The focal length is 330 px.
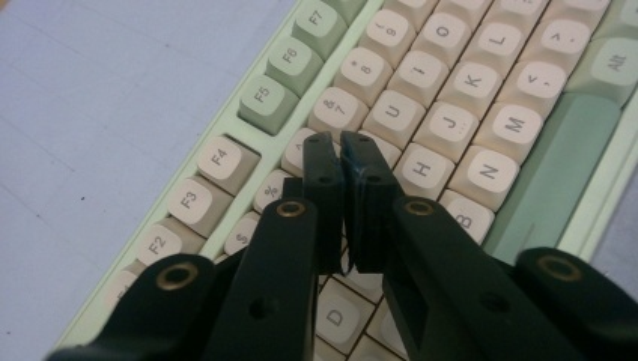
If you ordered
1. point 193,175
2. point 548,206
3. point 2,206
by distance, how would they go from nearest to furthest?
1. point 548,206
2. point 193,175
3. point 2,206

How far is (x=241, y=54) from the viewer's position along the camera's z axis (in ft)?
0.593

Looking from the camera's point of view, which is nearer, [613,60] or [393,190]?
[393,190]

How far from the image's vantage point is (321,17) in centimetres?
12.8

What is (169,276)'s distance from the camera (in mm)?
61

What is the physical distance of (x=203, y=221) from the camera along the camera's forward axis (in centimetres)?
11.7

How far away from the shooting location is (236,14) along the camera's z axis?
0.190 m

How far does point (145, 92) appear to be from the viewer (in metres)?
0.188

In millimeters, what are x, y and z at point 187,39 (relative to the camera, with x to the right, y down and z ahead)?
(-79, -84, 193)

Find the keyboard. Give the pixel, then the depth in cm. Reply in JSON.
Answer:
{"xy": [453, 98], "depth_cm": 11.7}

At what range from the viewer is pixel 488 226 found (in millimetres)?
103

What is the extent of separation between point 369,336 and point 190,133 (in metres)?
0.133

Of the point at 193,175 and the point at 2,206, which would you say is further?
the point at 2,206

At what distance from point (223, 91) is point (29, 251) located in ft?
0.440

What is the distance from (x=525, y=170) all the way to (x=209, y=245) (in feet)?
0.371

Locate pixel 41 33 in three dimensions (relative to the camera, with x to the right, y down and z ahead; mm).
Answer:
(-191, -101, 223)

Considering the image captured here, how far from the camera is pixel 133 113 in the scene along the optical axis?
7.29 inches

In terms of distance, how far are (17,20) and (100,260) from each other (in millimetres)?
200
